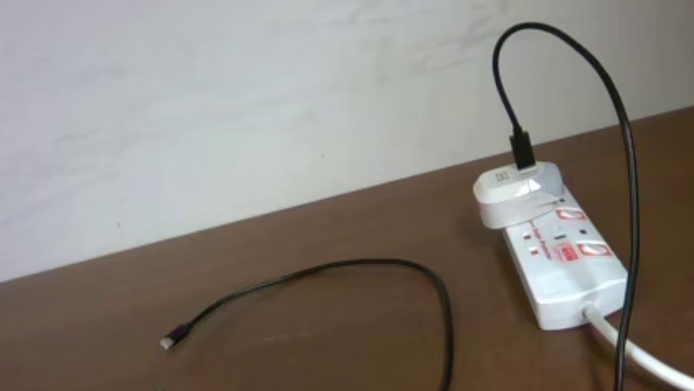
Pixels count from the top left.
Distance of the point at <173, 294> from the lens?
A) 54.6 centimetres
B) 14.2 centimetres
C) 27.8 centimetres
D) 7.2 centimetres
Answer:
A
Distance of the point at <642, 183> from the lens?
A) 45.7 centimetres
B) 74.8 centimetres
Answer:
A
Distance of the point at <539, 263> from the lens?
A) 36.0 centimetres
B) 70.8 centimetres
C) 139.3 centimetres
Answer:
A
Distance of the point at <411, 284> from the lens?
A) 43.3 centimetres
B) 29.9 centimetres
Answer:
A
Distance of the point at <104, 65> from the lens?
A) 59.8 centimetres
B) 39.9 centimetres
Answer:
A
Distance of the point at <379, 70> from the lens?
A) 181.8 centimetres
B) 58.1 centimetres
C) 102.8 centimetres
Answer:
B
